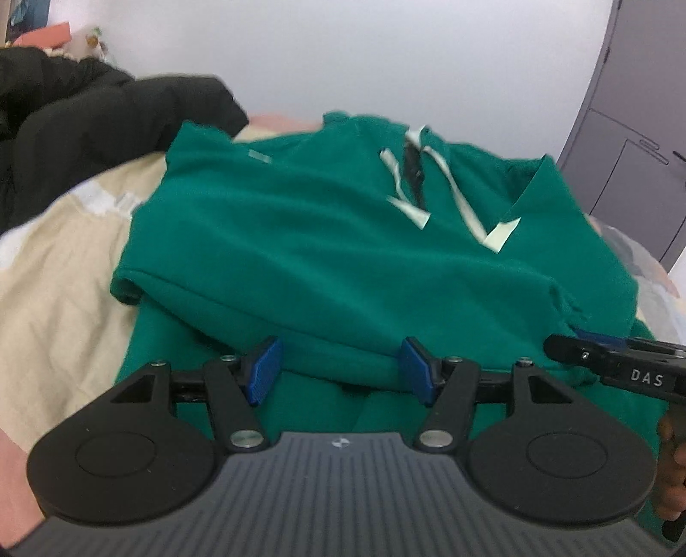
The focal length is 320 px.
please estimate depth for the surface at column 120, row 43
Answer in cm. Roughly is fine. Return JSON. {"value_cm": 96}
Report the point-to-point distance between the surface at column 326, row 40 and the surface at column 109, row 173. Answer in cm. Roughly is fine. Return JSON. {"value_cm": 119}
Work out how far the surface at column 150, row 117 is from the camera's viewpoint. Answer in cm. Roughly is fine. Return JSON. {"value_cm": 30}
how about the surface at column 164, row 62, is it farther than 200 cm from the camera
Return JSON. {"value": false}
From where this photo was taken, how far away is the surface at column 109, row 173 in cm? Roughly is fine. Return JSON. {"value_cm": 26}
